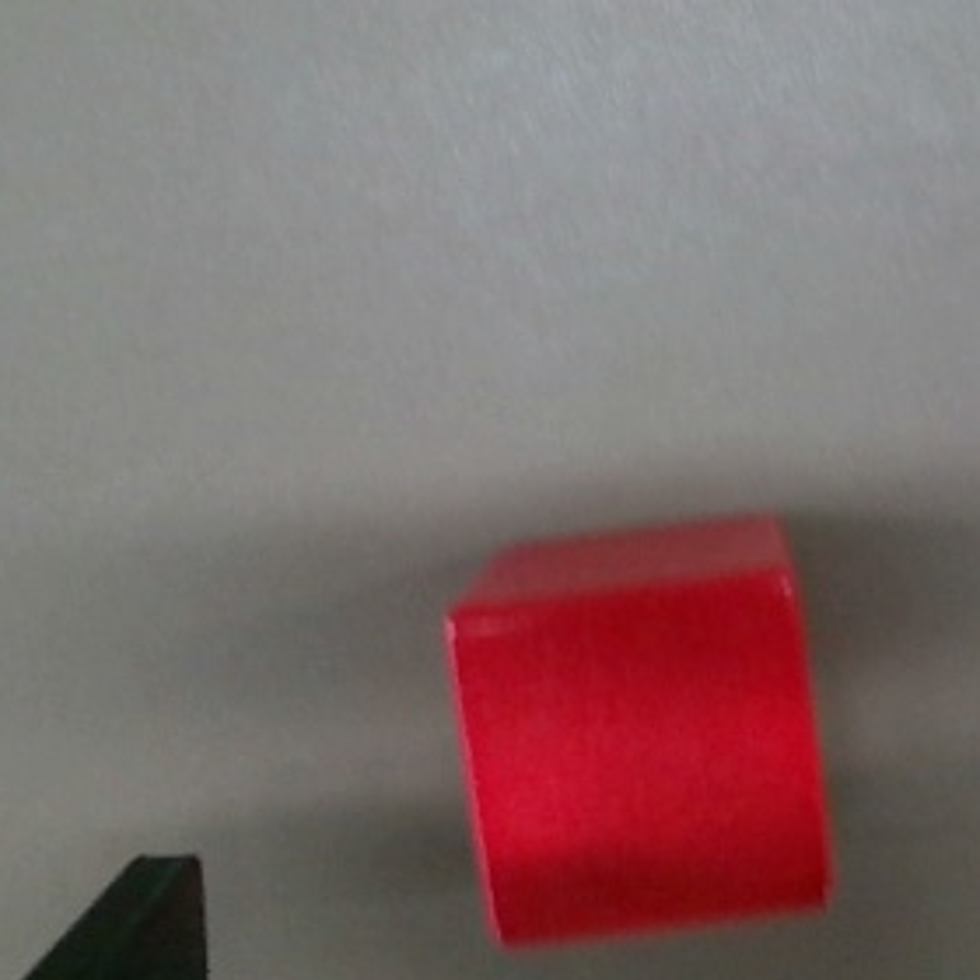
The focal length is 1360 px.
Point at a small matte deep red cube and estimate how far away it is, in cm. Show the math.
Pixel: (631, 663)
Opposite edges: (466, 752), (810, 709)
Size in the image = √((810 - 466)² + (752 - 709)²) = 347 px
Real size ≈ 4.7 cm
Depth = focal length × real size / size in the image = 1360 × 4.7 / 347 = 18.4 cm
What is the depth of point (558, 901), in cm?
18.6
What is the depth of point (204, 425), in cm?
23.0
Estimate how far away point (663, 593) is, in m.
0.184
